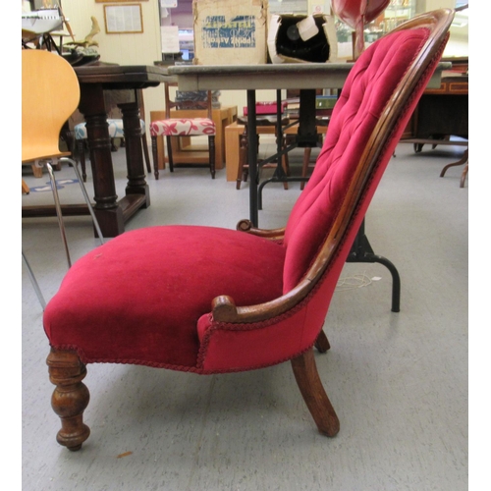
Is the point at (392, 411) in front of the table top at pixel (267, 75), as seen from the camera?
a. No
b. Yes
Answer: b
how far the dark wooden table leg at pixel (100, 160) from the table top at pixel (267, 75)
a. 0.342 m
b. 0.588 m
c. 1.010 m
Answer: c
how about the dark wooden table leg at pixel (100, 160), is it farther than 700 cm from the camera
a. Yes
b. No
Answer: b
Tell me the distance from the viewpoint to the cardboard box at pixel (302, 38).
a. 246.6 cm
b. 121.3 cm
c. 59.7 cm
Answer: a
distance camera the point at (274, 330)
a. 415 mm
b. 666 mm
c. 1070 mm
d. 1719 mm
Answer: d
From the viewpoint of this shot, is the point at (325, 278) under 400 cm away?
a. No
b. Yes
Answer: b
